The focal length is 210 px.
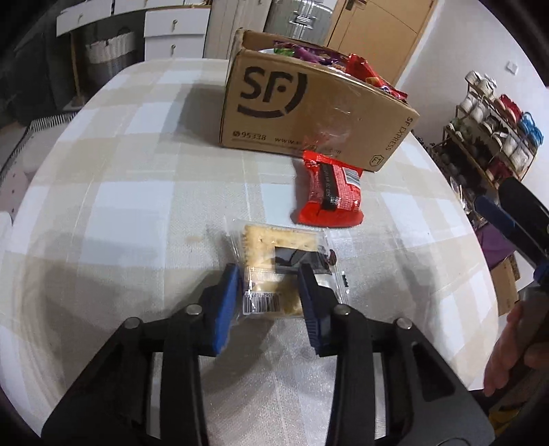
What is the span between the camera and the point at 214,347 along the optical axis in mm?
63

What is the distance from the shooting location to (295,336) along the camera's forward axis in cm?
13.7

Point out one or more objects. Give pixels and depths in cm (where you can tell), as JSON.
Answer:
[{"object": "SF cardboard box", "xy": [292, 113], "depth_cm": 18.3}, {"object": "shoe rack", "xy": [491, 137]}, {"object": "red snack packet", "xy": [331, 196], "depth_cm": 17.8}, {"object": "checked table", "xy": [137, 206], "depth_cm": 16.6}]

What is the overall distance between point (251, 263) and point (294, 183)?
116mm

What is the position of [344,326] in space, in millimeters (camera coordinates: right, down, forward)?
(28, 42, 68)

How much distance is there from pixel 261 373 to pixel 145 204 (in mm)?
170

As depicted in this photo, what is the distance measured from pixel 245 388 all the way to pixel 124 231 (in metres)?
0.156

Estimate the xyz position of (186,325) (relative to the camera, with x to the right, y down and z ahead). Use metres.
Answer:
(-0.031, 0.041, 0.066)

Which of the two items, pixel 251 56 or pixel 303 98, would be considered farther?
pixel 303 98

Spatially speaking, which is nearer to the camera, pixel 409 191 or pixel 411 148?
pixel 409 191

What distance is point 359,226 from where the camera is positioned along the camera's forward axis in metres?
0.209

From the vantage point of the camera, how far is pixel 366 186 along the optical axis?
248 millimetres

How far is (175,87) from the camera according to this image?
0.304 meters

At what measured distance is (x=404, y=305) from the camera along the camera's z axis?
0.168 meters

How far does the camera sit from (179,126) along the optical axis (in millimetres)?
239

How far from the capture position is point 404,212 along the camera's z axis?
24.3 centimetres

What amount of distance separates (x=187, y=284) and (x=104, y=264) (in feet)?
0.247

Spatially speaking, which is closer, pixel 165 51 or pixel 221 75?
pixel 221 75
